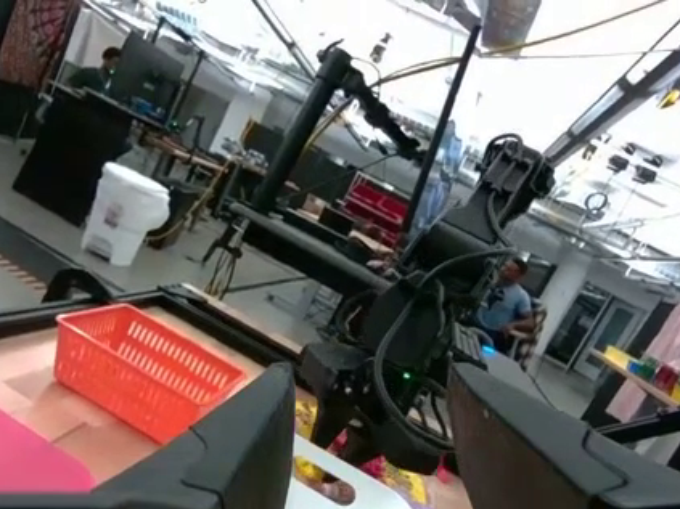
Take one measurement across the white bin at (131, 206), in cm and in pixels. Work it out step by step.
Real size ≈ 43.7 cm
Edges: (94, 207), (155, 227)
Size in the image = sqrt((155 - 94)^2 + (227 - 207)^2) = 64 px
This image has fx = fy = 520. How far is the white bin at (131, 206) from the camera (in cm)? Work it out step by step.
Depth = focal length * real size / size in the image = 520 * 43.7 / 64 = 355.1 cm
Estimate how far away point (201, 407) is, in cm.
42.7
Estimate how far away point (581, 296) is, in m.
4.508
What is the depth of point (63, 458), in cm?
27.4
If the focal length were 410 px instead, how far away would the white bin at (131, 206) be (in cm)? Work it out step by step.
Depth = focal length * real size / size in the image = 410 * 43.7 / 64 = 280.0 cm
